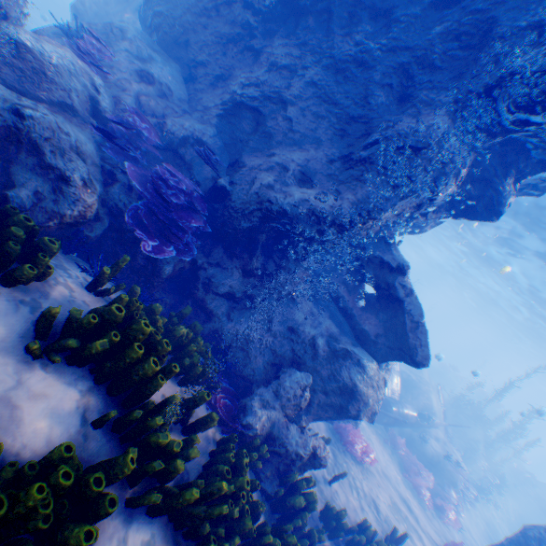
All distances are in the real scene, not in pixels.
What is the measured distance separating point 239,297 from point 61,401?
13.7ft

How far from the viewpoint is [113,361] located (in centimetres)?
330

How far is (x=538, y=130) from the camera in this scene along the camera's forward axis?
547cm

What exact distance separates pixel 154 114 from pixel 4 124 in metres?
4.99

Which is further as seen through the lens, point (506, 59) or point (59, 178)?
point (506, 59)

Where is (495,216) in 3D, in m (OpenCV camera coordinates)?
(5.39, -1.38, 7.30)

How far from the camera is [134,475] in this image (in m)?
2.95

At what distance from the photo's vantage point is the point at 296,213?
6084 millimetres

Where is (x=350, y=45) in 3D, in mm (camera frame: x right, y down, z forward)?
(1783, -5244, 6992)

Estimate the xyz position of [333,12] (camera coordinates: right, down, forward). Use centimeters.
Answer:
(141, -605, 706)

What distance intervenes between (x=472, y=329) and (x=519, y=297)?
5771 cm

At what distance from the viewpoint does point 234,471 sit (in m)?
4.09

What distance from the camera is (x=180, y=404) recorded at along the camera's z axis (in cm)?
394

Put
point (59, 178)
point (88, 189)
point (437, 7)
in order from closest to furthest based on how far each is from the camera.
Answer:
point (59, 178)
point (88, 189)
point (437, 7)

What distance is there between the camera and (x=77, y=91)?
608 centimetres

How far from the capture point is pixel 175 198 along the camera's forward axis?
18.5 feet

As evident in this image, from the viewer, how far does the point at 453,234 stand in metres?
29.6

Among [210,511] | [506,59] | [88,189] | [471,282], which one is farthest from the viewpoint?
[471,282]

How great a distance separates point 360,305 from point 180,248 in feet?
17.3

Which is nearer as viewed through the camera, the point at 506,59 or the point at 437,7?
the point at 506,59

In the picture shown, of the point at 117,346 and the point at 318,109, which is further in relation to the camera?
the point at 318,109

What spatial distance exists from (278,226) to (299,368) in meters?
3.18

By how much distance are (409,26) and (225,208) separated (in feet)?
18.4
